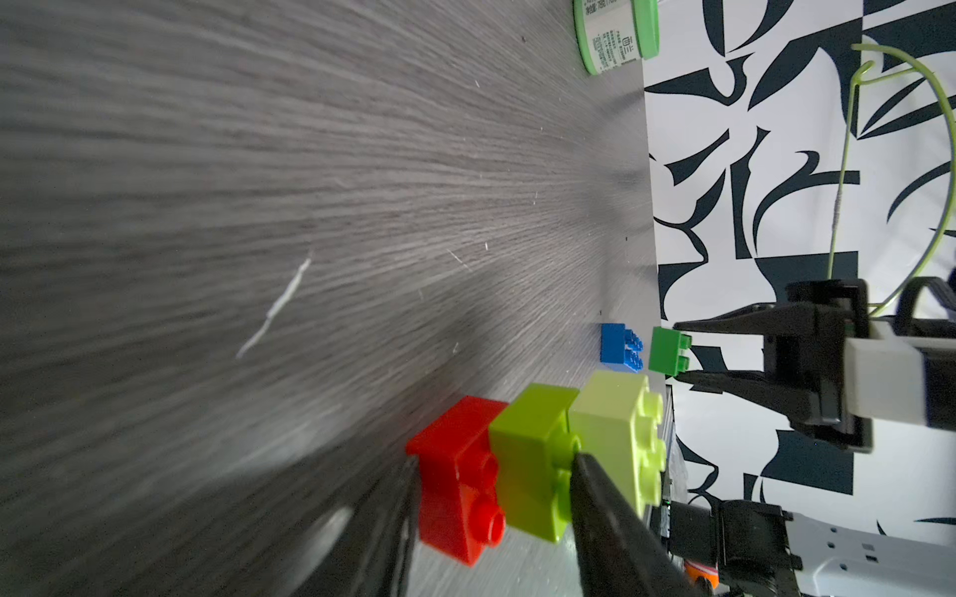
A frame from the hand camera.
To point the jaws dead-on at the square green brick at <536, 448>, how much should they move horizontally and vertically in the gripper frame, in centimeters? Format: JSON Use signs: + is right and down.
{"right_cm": 1.4, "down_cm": -1.5}
